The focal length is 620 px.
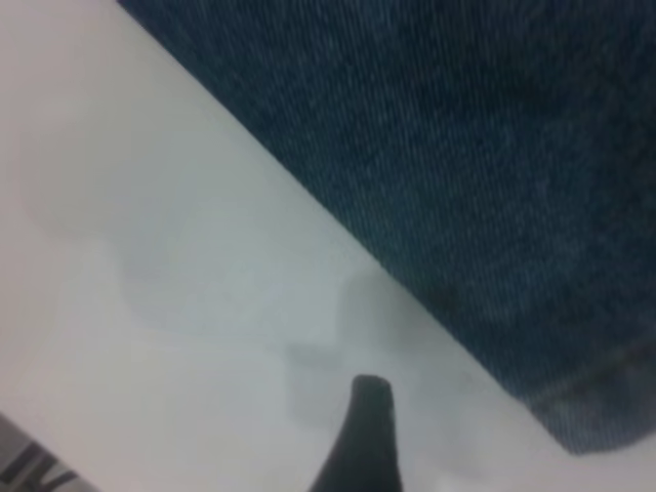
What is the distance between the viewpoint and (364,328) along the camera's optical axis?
0.488 ft

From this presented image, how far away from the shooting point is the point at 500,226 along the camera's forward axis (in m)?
0.130

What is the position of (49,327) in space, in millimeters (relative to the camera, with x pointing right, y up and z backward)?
(-70, -19, -161)

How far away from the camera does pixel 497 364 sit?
0.144 metres

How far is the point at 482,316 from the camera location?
14.0 centimetres

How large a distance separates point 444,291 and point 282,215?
4.0 cm

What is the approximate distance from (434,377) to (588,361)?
0.035 metres

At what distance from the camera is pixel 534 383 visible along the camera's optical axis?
0.474 feet

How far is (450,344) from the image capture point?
0.484ft

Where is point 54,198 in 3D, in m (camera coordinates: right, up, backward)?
(-0.062, 0.012, -0.146)

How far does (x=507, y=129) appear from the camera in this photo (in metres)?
0.123

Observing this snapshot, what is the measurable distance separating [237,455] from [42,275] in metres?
0.068

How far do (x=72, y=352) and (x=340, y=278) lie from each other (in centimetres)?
7.4

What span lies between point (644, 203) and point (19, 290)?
14.5 cm

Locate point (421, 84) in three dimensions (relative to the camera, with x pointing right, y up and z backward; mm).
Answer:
(19, 33, -122)

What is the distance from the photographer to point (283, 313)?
0.490 feet

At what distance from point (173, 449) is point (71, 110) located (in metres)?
0.091

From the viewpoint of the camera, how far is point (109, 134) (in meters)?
0.139
